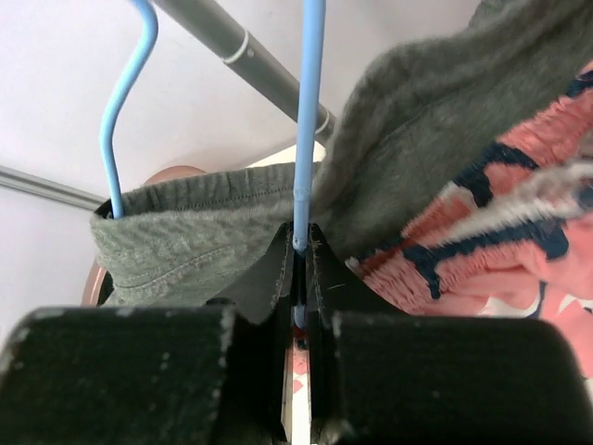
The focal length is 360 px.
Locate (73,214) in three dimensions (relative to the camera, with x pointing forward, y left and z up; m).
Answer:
(0.766, 0.502, -0.045)

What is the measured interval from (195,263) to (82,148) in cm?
60.7

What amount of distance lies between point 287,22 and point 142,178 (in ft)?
1.553

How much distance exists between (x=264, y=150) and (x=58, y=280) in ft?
1.611

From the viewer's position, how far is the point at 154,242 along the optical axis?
0.152 m

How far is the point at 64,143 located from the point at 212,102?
0.982ft

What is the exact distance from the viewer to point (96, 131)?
1.950 feet

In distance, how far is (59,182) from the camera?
0.744 m

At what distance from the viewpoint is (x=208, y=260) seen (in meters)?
0.155

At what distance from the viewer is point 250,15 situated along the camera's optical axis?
0.417 meters

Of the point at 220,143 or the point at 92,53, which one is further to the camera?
the point at 220,143

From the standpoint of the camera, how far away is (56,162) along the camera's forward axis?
2.229ft

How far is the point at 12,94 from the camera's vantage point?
20.27 inches

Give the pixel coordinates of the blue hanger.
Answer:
(309, 120)

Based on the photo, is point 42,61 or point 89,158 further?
point 89,158

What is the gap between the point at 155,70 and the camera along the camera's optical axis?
0.484 metres

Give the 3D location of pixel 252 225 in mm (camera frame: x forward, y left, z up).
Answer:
(146, 21, -12)

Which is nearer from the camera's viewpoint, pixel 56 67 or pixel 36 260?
pixel 56 67
